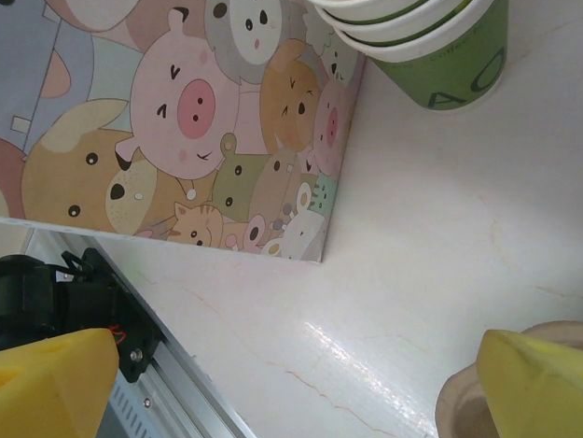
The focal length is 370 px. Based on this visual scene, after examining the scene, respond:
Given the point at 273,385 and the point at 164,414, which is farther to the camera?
the point at 164,414

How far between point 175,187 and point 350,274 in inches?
6.31

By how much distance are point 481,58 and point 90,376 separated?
22.3 cm

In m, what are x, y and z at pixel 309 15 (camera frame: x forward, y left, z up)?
(0.212, -0.010, 0.119)

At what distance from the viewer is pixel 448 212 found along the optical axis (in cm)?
24.8

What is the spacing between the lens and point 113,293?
1.418 feet

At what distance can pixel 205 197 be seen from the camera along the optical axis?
0.185 meters

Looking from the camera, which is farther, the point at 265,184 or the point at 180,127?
the point at 265,184

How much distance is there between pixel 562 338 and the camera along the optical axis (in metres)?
0.159

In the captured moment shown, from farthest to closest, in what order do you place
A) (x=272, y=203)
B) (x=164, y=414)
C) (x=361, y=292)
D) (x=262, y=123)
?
(x=164, y=414) → (x=361, y=292) → (x=272, y=203) → (x=262, y=123)

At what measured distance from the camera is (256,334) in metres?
0.324

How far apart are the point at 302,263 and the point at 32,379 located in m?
0.248

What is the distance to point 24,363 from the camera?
7.3cm

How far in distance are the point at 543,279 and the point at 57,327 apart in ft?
1.374

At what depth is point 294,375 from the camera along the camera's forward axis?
0.968ft

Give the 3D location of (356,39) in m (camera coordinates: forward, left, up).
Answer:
(0.176, -0.032, 0.087)

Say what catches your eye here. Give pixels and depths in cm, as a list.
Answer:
- bag (183,115): 16.5 cm

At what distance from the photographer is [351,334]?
0.273 metres
